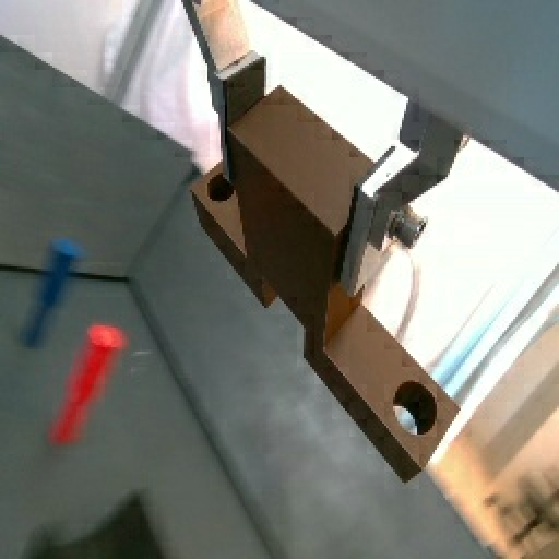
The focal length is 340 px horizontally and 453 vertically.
<question>How much is the distance from the surface at 278,385 to the surface at 442,536? Answer in a sentence.</question>
<answer>The distance separating the surface at 278,385 and the surface at 442,536 is roughly 244 mm.</answer>
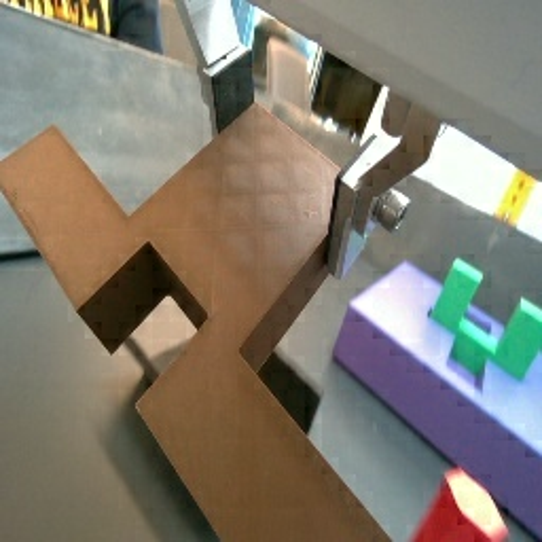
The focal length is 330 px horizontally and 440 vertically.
<question>How much is the distance from the surface at 37,394 to the surface at 128,140? Answer in a sentence.</question>
<answer>The distance separating the surface at 37,394 and the surface at 128,140 is roughly 271 mm.</answer>
